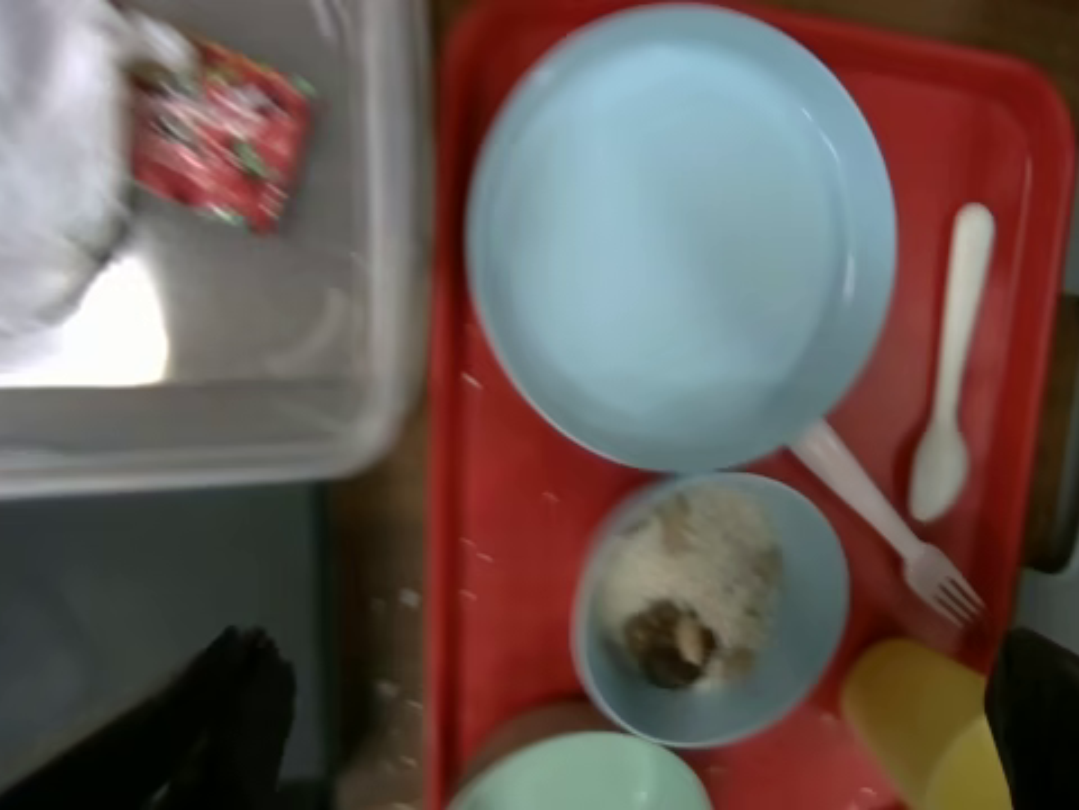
From this photo, how wide is the small bowl at column 686, row 718? No need to be exact. Roughly 12 centimetres.
Which one's further back, the white spoon at column 940, row 462 or the small bowl at column 686, row 718? The white spoon is the more distant one.
Range to the red tray at column 965, row 113? No need to be exact. Approximately 34 centimetres.
